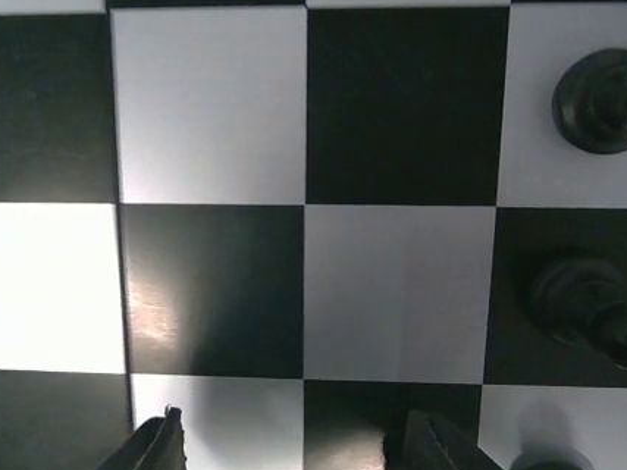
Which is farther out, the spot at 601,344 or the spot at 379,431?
That would be the spot at 379,431.

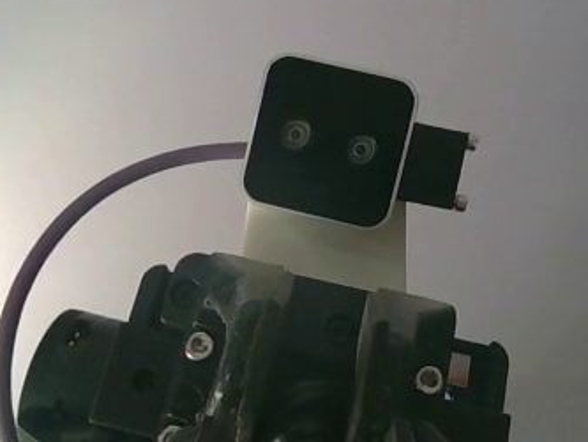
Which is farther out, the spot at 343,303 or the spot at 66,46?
That would be the spot at 66,46.

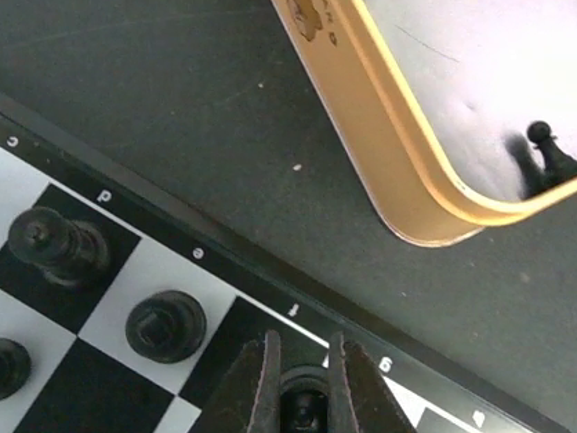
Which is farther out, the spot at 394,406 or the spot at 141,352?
That would be the spot at 141,352.

